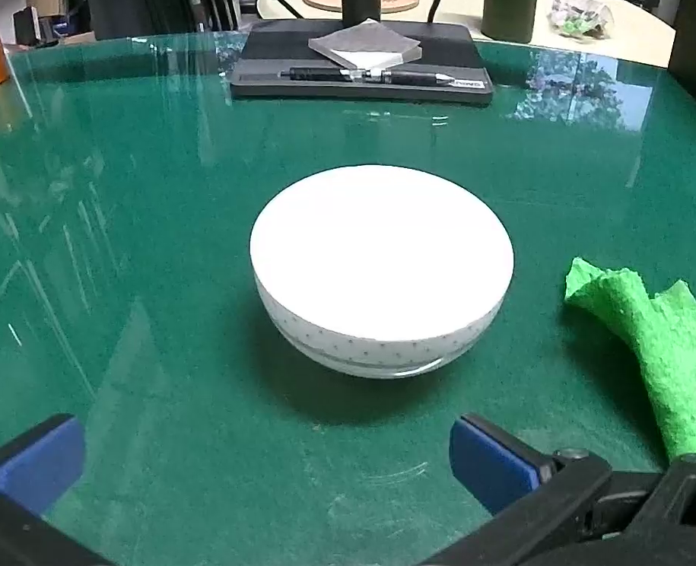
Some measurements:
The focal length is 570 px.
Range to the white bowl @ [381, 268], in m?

0.219

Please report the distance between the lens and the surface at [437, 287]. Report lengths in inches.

8.3

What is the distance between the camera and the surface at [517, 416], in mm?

235

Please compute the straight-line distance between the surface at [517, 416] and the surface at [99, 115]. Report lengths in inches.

15.6

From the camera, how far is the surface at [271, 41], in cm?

50.0

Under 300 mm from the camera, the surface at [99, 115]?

no

